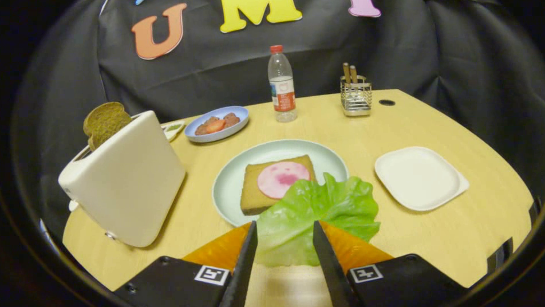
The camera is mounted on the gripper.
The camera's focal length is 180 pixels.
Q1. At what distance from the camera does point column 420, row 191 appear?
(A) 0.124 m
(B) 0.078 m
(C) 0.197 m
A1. C

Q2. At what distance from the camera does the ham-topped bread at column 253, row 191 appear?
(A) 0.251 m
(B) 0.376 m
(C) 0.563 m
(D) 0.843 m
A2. A

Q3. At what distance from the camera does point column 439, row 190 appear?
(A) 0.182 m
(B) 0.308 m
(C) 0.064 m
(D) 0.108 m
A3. A

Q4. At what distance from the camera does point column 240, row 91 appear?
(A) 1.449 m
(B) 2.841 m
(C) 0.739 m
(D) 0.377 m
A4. C

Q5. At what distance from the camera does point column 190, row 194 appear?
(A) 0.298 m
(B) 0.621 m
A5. A

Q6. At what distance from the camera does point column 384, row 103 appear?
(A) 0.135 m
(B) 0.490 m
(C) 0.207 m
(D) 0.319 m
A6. B

